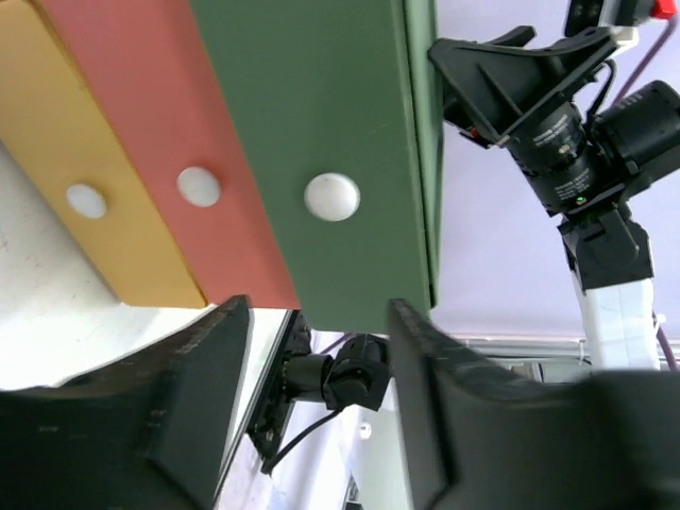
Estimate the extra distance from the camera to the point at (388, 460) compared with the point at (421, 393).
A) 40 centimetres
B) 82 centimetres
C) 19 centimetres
B
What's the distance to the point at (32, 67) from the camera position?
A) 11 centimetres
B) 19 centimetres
B
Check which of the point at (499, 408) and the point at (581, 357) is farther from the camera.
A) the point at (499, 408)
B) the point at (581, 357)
B
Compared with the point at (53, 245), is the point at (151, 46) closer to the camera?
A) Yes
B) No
A
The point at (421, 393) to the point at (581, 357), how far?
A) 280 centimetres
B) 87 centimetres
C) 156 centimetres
B
